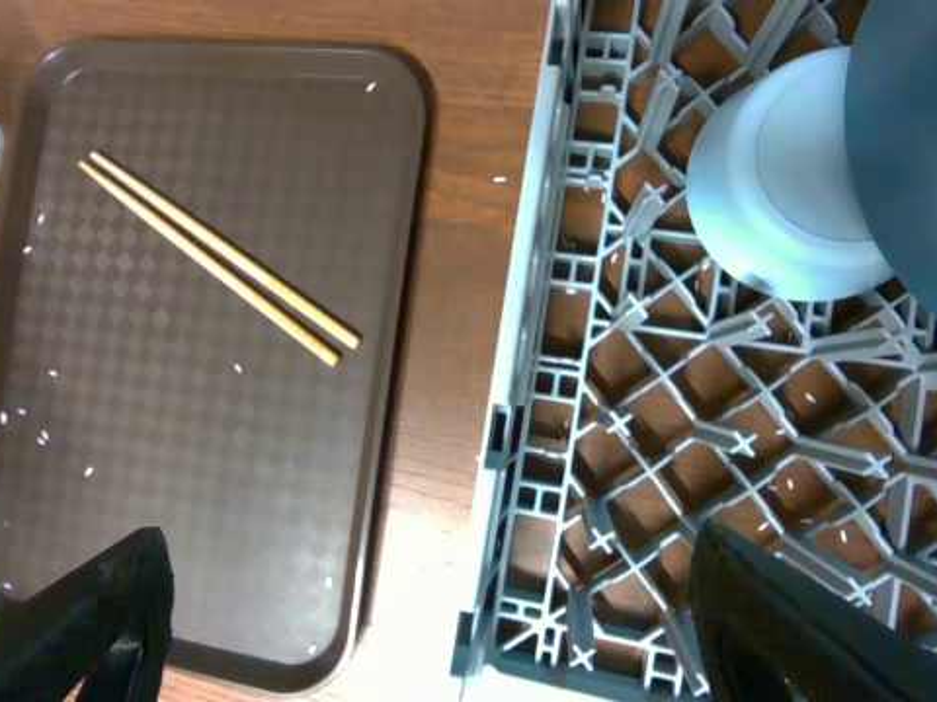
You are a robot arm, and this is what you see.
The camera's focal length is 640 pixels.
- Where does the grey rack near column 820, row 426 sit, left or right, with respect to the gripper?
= right
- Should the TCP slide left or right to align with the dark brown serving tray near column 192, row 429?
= left
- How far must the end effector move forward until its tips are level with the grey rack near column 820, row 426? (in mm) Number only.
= 224
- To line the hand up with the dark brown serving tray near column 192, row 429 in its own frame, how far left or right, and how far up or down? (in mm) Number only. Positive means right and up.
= -163, -153
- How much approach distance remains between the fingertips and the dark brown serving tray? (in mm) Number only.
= 286
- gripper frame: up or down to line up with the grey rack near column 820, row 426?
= down
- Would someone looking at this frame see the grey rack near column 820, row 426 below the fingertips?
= no
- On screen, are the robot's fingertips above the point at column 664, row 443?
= no
